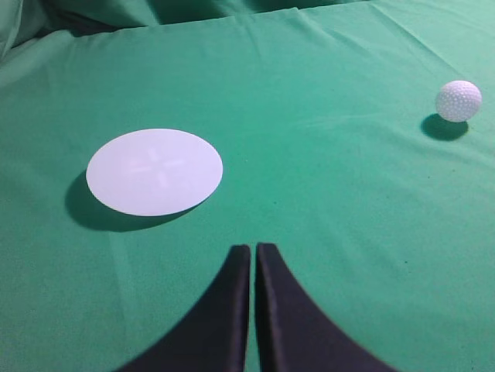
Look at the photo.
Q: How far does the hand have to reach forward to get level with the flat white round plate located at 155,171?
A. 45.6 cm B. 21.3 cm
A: B
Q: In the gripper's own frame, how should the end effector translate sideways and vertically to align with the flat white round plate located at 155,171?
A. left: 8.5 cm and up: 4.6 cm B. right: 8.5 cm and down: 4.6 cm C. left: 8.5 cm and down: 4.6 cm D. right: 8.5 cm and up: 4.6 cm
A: C
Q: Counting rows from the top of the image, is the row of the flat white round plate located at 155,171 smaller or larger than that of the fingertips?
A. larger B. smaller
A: B
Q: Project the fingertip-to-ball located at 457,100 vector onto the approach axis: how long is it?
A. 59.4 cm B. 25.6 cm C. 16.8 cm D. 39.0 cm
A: B
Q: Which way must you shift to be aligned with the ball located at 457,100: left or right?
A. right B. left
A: A
